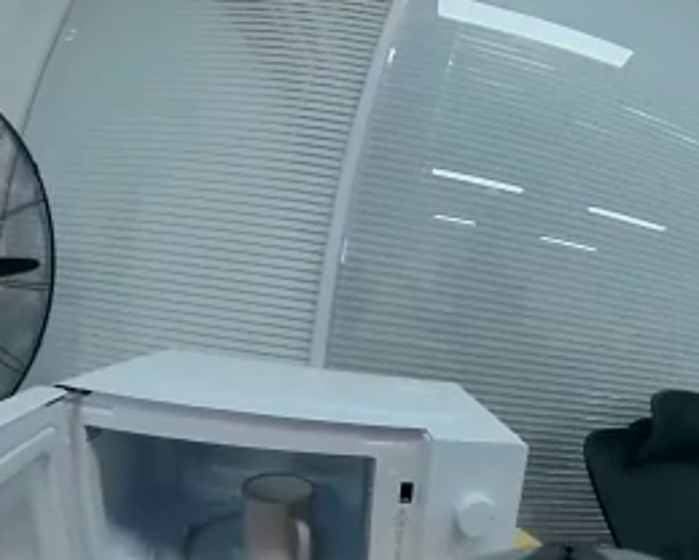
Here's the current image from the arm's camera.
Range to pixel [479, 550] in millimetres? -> 328
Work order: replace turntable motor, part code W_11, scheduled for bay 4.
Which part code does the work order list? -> The work order lists part code W_11.
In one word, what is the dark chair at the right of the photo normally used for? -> Sitting
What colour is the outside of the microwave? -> White
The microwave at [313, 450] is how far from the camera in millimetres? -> 379
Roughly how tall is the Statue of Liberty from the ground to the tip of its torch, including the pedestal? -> It is about 93 metres tall from the ground to the tip of the torch.
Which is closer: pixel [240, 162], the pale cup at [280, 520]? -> pale cup at [280, 520]
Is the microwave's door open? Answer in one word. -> Yes
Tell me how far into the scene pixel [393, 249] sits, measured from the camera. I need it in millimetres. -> 987
